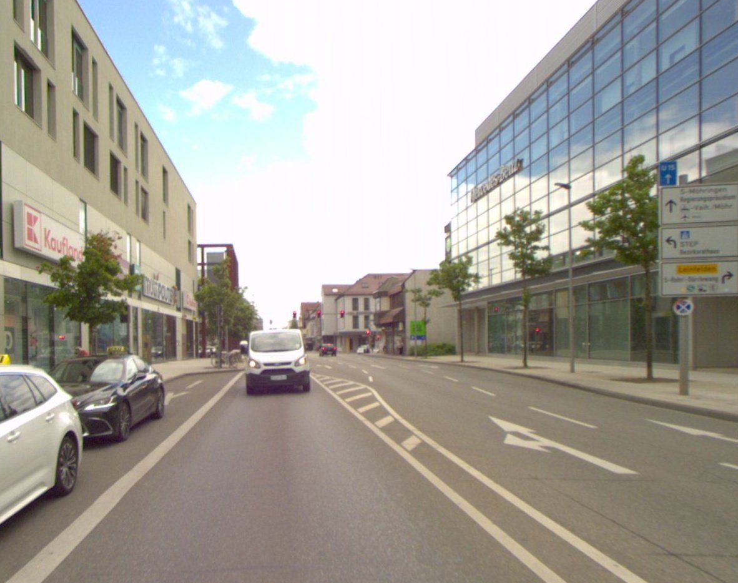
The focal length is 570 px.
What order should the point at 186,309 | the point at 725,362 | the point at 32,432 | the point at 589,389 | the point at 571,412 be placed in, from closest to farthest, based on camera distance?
1. the point at 32,432
2. the point at 571,412
3. the point at 589,389
4. the point at 725,362
5. the point at 186,309

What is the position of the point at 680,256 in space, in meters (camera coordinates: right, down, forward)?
(7.57, -0.76, 15.91)

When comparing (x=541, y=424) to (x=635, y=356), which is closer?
(x=541, y=424)

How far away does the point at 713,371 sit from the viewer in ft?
80.7

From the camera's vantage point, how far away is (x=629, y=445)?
9713 mm

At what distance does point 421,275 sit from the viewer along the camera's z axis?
6154 cm

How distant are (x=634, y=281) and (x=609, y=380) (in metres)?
7.63

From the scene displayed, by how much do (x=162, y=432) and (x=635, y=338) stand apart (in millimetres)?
24290

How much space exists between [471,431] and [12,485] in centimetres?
800

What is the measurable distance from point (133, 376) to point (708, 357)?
2277 centimetres

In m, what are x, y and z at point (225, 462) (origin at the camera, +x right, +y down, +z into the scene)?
(-2.06, 2.41, 7.60)

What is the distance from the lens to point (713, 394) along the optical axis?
17240mm

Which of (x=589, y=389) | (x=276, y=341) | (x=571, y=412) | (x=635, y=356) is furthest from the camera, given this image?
(x=635, y=356)

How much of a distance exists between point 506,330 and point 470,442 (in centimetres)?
3433

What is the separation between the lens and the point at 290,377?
53.9 ft

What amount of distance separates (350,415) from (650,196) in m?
13.1

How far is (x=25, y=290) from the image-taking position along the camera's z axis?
17611 mm

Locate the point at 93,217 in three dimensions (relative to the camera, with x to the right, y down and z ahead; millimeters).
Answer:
(-12857, -3433, 24942)

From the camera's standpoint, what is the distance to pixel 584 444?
959 cm

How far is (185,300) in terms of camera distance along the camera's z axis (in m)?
49.4

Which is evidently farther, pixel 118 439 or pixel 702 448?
pixel 702 448

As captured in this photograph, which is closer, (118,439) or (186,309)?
(118,439)

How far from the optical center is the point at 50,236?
18923mm
